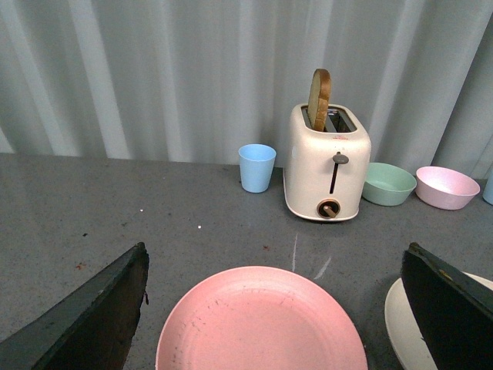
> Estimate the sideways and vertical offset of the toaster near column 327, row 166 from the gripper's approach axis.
126 mm to the right; 150 mm down
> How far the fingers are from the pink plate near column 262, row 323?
332 mm
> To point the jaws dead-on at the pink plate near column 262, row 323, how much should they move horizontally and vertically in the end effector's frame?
12 mm to the right; 279 mm down
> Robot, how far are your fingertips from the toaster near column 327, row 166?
428 mm
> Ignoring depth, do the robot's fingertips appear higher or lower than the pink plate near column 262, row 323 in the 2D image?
higher
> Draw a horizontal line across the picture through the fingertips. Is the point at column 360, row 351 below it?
yes
